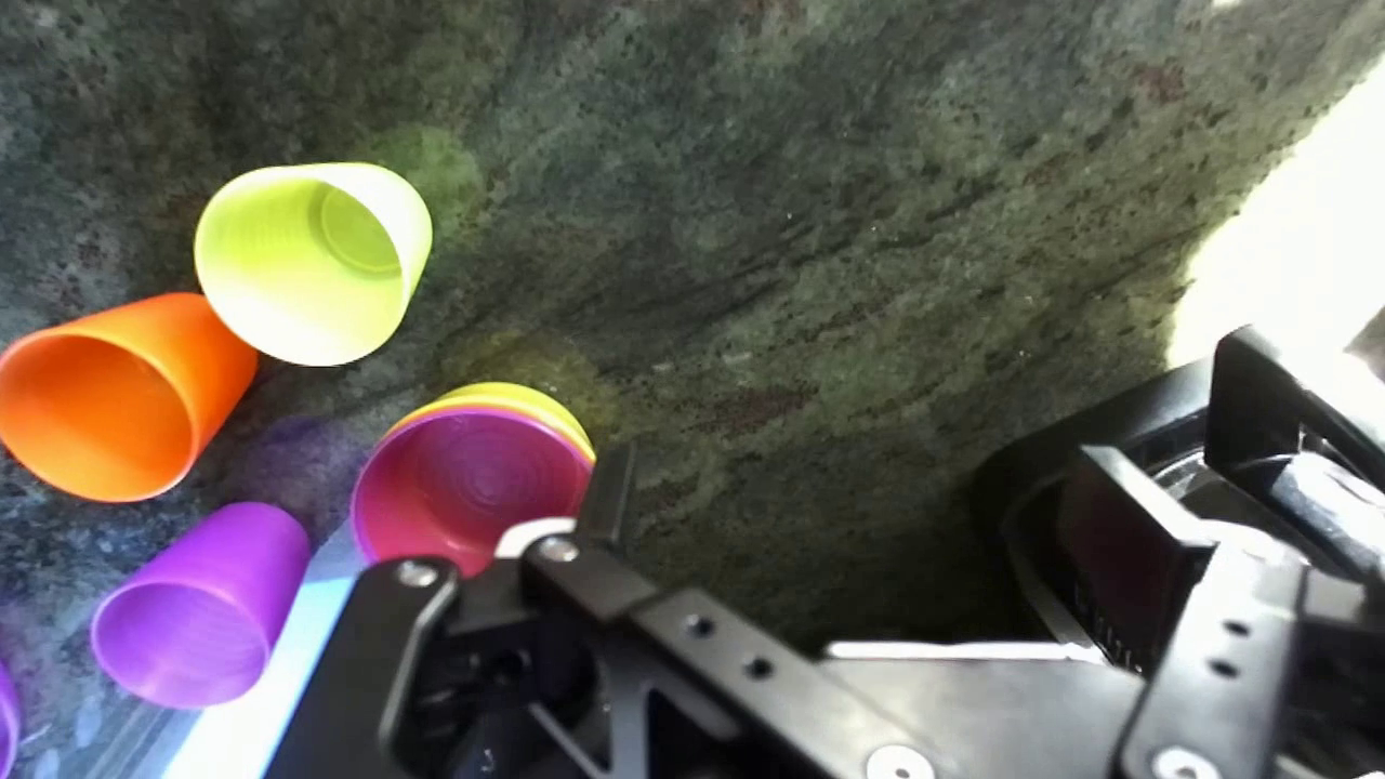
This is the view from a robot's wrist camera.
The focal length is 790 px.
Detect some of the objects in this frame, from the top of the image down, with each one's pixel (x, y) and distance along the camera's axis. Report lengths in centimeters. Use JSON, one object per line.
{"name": "lime green cup", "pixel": [321, 264], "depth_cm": 36.8}
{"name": "yellow cup", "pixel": [529, 401], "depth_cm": 38.0}
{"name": "orange cup", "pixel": [119, 404], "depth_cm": 36.5}
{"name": "purple cup", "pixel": [198, 624], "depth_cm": 38.7}
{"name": "purple cup", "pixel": [10, 720], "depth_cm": 45.1}

